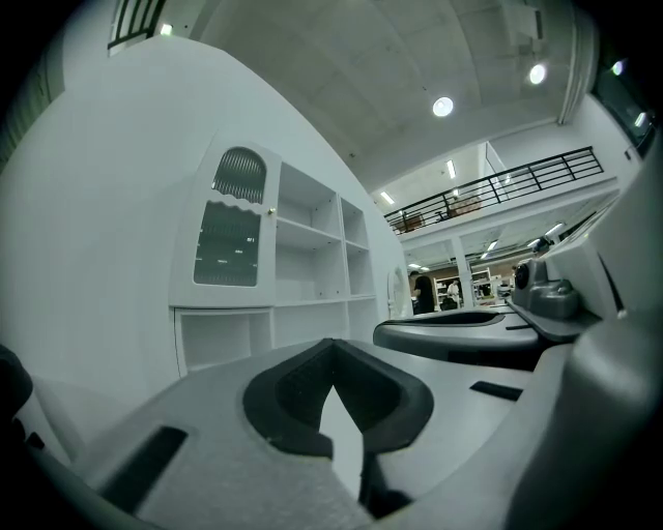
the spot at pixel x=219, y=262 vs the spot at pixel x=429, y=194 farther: The spot at pixel x=429, y=194
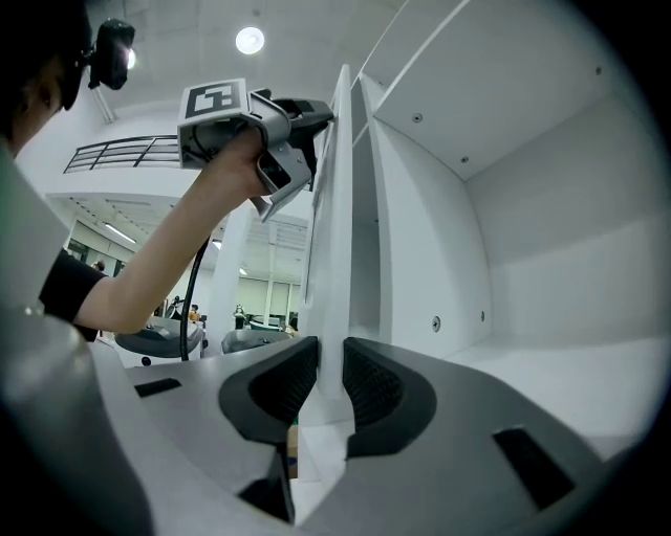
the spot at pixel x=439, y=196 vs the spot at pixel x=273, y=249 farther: The spot at pixel x=273, y=249
